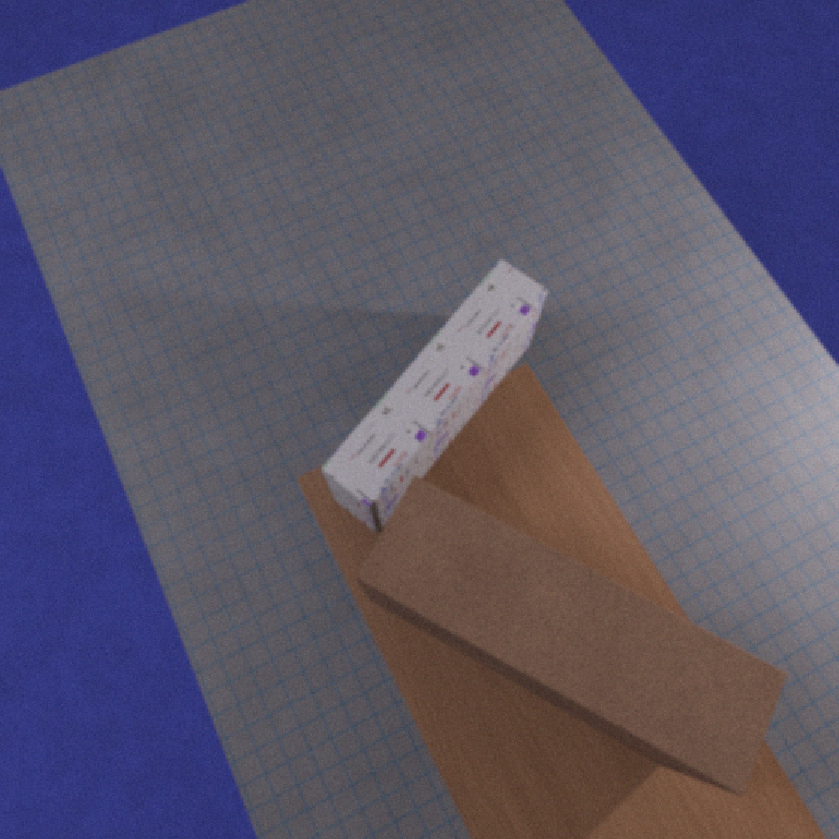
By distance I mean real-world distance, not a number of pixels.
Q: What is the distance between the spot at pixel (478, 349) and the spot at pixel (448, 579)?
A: 185 millimeters.
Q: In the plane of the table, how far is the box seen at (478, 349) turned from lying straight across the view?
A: 52°.
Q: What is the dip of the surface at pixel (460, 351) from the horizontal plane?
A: 0°.
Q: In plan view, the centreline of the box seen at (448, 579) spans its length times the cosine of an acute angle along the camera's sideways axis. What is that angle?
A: 29°.
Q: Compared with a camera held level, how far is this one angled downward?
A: 71°.
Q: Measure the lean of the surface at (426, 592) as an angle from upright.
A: 90°.
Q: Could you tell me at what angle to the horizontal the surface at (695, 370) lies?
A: 0°.
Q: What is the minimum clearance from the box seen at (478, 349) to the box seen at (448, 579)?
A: 17 millimeters.
